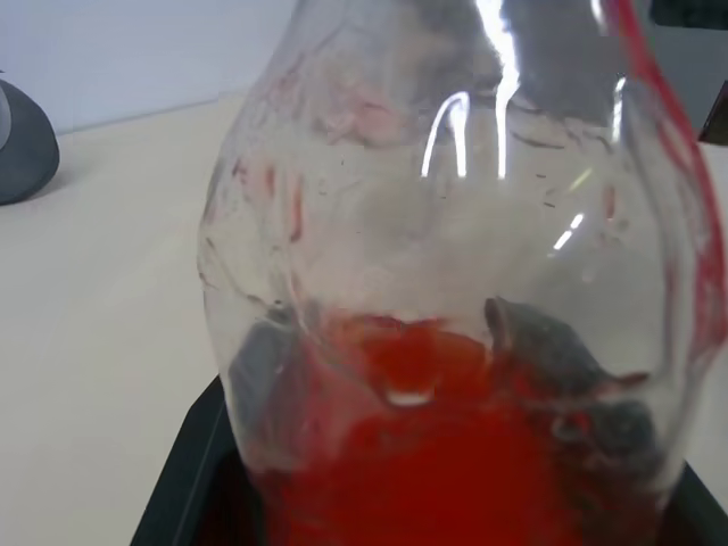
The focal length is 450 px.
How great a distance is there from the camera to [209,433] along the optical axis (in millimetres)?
65

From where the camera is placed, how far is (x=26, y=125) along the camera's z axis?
1.196 ft

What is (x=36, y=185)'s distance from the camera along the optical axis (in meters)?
0.372
